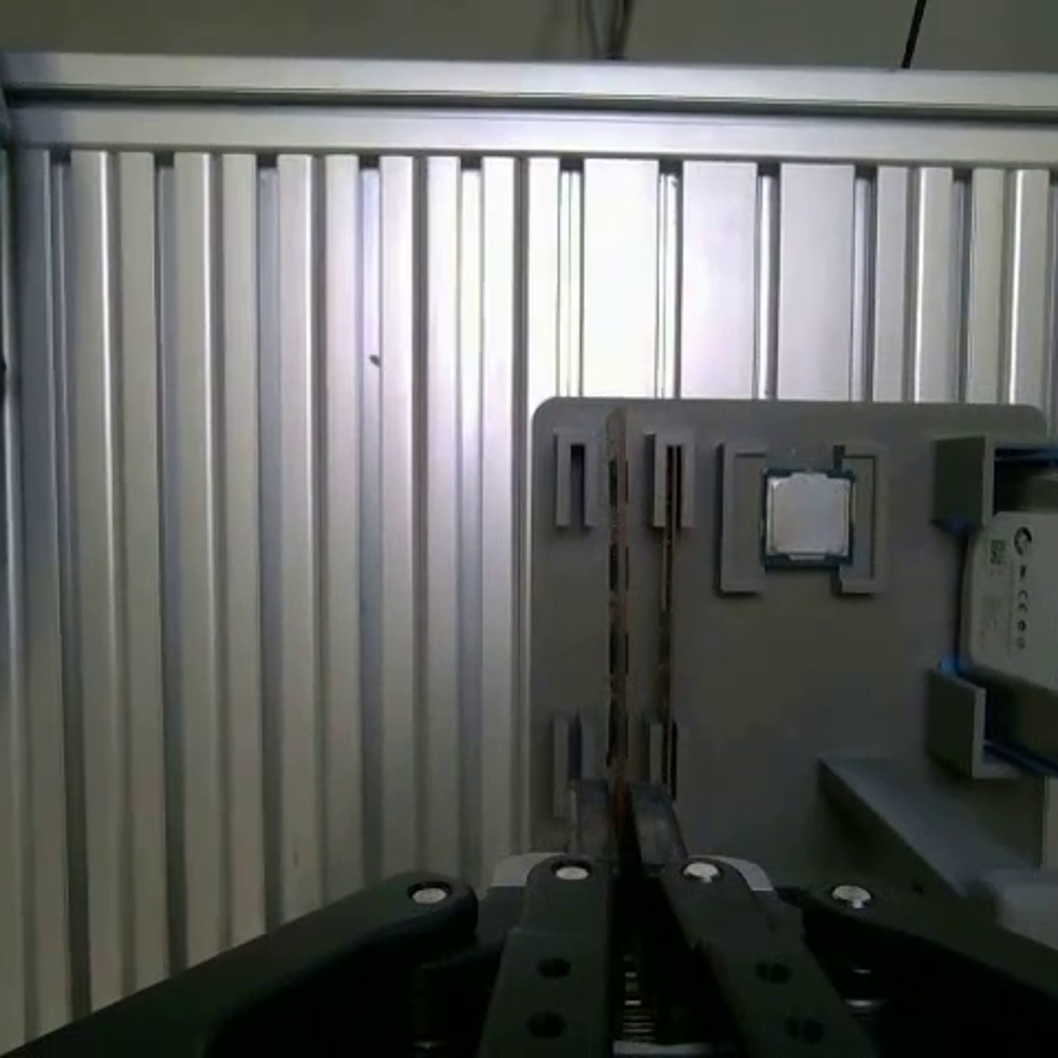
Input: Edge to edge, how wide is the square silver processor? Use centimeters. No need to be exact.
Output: 3 cm.
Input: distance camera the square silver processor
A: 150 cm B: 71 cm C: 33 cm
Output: C
